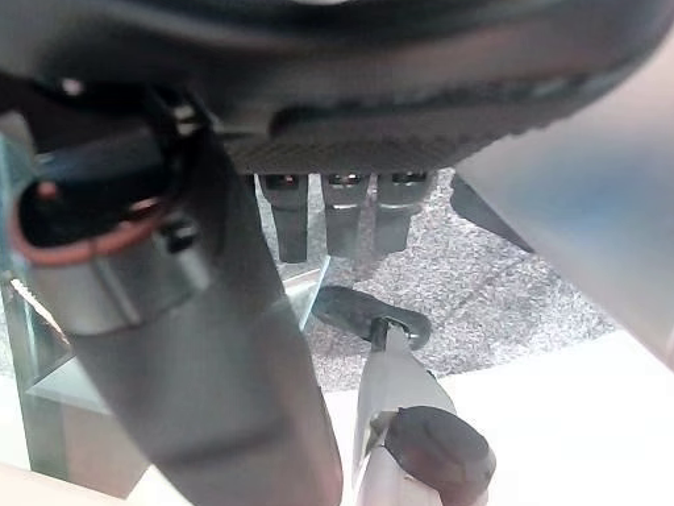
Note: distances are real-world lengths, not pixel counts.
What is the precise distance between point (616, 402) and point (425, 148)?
0.823 metres

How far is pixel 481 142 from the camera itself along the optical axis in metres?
0.068

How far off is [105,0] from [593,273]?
15.0 centimetres

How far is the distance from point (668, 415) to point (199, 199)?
0.917 meters

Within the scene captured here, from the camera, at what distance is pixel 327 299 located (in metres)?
0.691

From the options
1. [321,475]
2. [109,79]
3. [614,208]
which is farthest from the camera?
[614,208]

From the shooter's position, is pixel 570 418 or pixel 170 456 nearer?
pixel 170 456

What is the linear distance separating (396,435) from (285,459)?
251 mm

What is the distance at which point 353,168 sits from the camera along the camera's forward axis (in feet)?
0.265

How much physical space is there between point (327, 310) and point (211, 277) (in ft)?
2.055

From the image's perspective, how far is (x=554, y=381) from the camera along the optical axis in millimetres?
687

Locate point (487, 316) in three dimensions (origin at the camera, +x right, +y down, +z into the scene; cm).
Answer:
(24.2, 10.4, 65.8)

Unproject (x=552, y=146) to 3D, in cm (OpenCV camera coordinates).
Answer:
(7.9, -3.9, 15.8)

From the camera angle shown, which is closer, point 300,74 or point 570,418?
point 300,74

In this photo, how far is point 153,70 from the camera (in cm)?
5.3

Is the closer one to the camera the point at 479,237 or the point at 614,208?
the point at 614,208

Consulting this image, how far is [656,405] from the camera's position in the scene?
0.697 metres

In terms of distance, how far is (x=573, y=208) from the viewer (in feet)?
0.483

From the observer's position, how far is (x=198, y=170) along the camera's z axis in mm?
58

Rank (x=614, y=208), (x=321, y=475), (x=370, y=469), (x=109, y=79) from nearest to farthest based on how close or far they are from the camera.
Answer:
(x=109, y=79) → (x=321, y=475) → (x=614, y=208) → (x=370, y=469)

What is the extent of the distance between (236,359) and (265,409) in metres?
0.014

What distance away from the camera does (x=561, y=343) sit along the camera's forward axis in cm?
66.5

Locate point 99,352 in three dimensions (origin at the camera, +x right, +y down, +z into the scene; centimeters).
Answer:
(-3.6, 1.5, 5.6)
